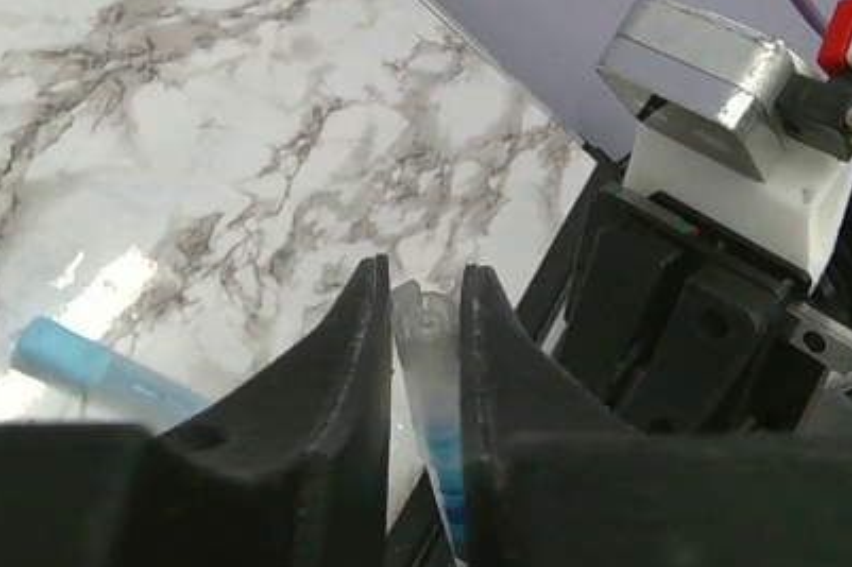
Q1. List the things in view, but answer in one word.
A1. Markers

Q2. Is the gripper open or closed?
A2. The gripper is mostly closed, with an object between its fingers.

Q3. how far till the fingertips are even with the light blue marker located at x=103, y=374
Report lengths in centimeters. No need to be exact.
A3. Roughly 12 centimetres.

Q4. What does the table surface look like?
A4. It is white with grey-brown marble veining.

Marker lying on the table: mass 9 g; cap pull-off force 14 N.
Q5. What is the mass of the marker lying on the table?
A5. Its mass is 9 g.

